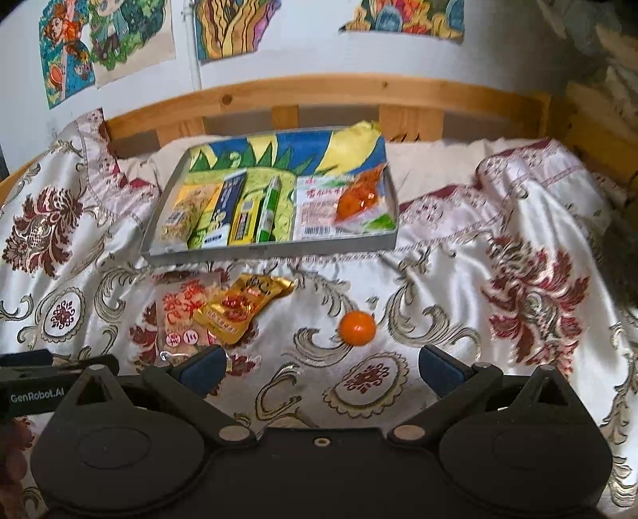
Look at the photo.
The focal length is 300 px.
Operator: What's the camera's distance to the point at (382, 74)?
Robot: 41.1 cm
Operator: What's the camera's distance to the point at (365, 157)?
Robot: 44.8 cm
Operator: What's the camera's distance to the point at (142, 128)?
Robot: 49.1 cm
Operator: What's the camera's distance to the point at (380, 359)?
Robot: 22.5 cm
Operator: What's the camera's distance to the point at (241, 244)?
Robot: 35.1 cm
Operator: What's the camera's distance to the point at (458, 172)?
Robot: 38.6 cm
